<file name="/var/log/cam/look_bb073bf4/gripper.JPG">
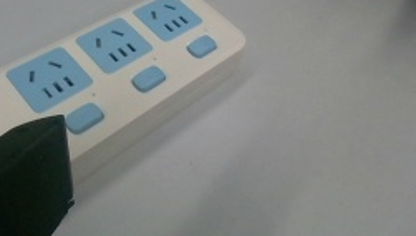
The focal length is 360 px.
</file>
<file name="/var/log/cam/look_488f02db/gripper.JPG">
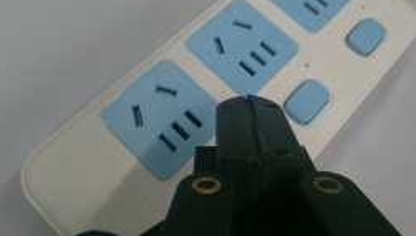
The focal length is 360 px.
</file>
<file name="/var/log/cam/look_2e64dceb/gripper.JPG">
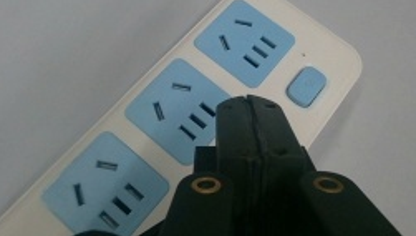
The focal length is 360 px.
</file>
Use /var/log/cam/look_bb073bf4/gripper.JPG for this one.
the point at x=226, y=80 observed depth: 25.1 cm
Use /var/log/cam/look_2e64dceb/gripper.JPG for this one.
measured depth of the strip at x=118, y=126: 14.1 cm
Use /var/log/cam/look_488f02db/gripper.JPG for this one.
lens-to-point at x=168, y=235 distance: 5.9 cm
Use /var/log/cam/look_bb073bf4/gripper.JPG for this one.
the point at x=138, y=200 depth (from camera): 19.9 cm
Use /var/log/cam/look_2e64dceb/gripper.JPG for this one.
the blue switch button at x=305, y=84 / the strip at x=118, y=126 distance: 7.9 cm
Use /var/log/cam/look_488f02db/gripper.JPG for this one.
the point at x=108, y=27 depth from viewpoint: 17.5 cm
